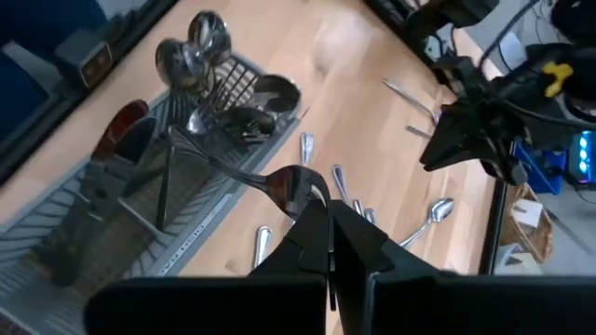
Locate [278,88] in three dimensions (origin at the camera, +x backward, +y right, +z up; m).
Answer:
(-0.263, -0.016, 0.066)

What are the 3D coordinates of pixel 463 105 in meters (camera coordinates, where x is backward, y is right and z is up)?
(-0.356, 0.196, 0.070)

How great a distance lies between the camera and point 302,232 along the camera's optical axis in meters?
0.079

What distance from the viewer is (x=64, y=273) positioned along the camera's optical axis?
0.291 m

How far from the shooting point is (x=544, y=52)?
34.4 centimetres

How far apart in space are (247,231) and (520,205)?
2.097 m

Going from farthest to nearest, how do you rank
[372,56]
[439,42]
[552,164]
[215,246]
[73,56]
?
[552,164] → [439,42] → [372,56] → [215,246] → [73,56]

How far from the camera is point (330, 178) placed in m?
0.477

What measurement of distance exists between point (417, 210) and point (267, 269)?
1.800 feet

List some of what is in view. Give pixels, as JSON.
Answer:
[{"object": "tray", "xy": [141, 214]}]

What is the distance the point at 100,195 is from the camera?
0.760ft

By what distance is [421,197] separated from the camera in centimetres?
56.8

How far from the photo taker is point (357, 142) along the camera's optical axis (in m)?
0.516

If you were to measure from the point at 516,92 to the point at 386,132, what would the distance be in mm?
233

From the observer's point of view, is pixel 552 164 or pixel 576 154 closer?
pixel 552 164

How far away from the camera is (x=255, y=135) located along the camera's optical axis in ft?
0.828

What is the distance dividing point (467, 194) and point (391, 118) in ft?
0.800

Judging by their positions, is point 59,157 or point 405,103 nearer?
point 59,157
